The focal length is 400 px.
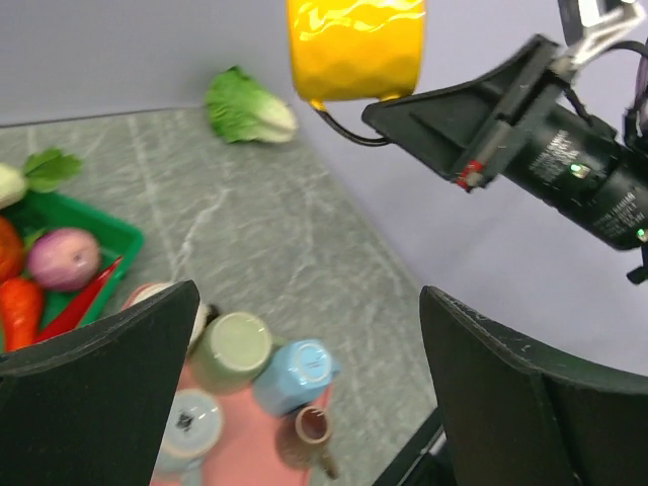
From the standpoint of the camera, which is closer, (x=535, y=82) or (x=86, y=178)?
(x=535, y=82)

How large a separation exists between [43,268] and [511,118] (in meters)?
0.48

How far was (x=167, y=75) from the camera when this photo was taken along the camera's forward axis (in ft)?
2.22

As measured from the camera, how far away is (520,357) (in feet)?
0.26

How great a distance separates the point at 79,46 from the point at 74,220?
253mm

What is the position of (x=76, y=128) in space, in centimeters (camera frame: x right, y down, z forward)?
(-39.4, -18.8, 62.7)

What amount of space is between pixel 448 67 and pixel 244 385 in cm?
59.9

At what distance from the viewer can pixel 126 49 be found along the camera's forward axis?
59.3 cm

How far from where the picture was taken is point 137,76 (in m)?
0.65

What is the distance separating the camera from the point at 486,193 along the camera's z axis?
697 millimetres

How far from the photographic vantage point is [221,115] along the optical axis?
740mm

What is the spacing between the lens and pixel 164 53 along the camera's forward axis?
2.093ft

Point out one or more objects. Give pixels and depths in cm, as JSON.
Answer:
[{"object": "lettuce", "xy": [247, 106], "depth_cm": 73.3}, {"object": "mug", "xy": [354, 46], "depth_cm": 24.2}]

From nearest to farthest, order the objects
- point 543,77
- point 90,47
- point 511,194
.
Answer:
point 543,77 < point 90,47 < point 511,194

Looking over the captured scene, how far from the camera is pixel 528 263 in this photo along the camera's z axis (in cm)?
69.0

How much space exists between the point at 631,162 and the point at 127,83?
686 mm

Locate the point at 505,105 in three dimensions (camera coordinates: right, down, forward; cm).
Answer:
(11.3, -8.6, 24.3)

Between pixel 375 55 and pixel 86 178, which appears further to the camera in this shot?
pixel 86 178
